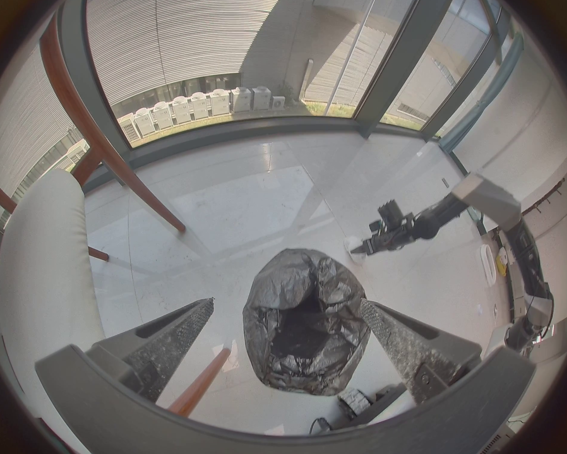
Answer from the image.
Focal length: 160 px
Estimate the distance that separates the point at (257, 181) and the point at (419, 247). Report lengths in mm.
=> 874mm
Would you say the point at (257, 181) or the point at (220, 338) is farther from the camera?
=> The point at (257, 181)
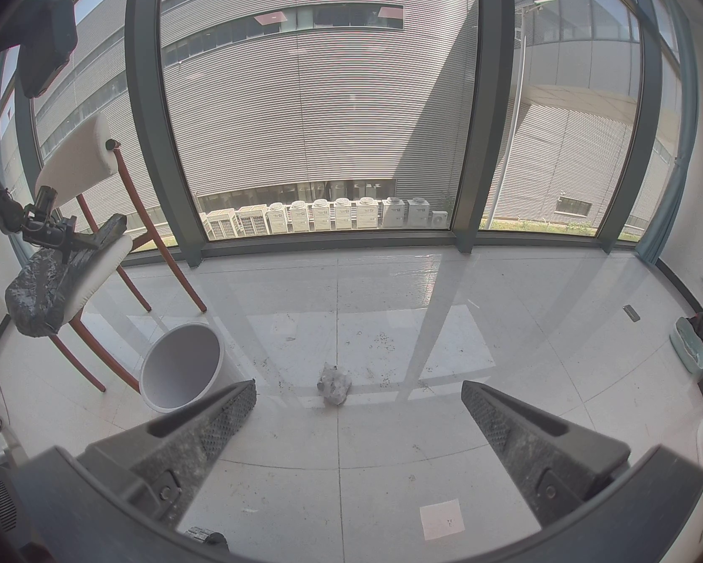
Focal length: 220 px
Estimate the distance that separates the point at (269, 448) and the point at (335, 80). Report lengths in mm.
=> 1148mm
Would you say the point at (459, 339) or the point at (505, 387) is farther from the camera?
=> The point at (459, 339)
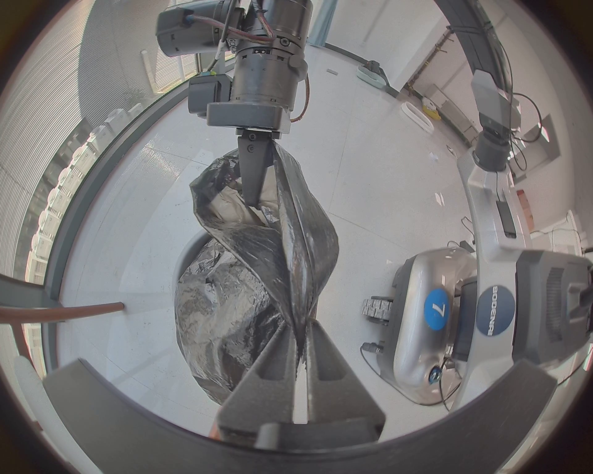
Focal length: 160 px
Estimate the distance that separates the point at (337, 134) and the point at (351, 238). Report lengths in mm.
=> 537mm
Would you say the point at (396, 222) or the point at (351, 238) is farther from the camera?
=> The point at (396, 222)
